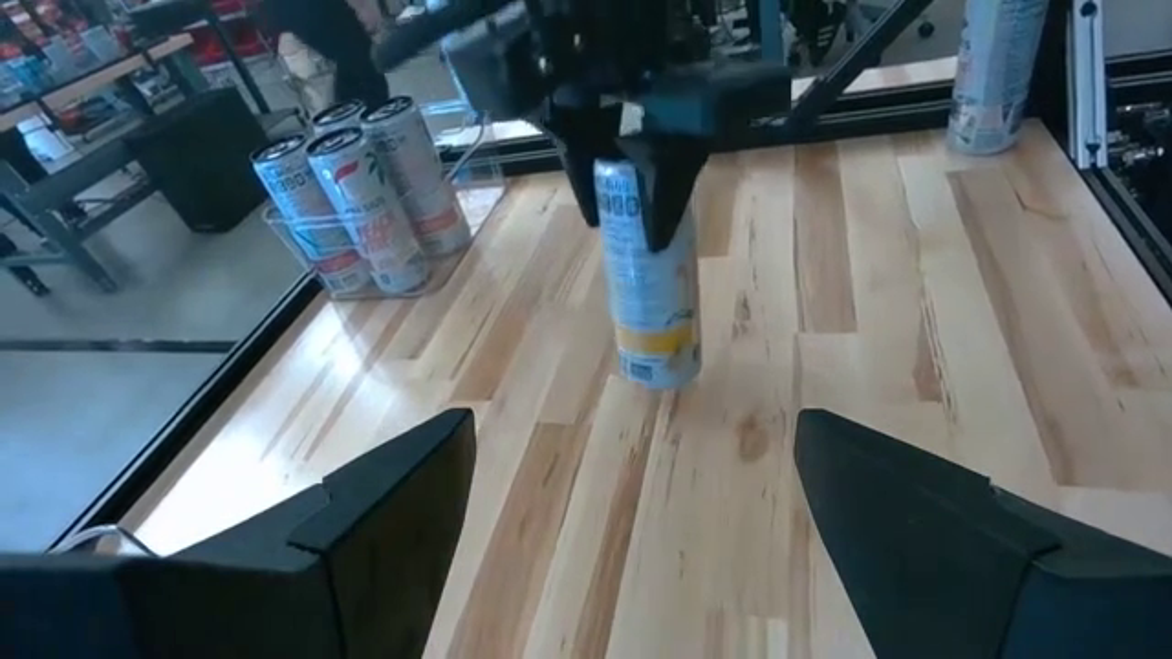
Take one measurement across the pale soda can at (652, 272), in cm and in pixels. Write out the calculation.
True span ≈ 5.3 cm
Edges: (607, 277), (697, 269)
Span in the image = sqrt((697 - 607)^2 + (277 - 269)^2) = 90 px
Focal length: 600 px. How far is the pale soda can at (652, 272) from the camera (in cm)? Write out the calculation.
Distance from the camera = focal length * true span / span in the image = 600 * 5.3 / 90 = 35.3 cm
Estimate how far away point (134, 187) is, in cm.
331.1
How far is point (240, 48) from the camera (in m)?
3.92
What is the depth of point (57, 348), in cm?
286.3
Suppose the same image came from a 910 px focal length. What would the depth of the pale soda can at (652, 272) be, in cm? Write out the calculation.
Distance from the camera = focal length * true span / span in the image = 910 * 5.3 / 90 = 53.6 cm
